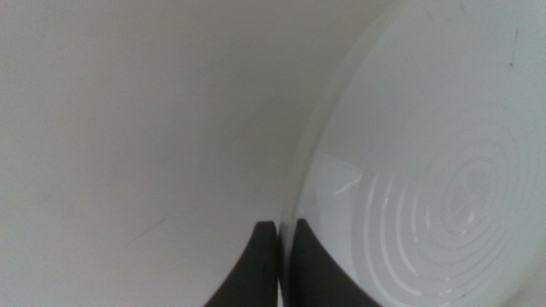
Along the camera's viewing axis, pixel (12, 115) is 14.7 cm out.
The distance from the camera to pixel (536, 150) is 16.2 cm.
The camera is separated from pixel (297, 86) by 16.8 cm.
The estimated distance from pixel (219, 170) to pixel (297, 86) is 5.0 cm.
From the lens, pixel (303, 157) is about 17.0 cm away.
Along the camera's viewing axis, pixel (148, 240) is 16.7 cm out.
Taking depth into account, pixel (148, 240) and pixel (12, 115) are 7.2 cm apart.
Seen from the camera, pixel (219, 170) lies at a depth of 16.8 cm.
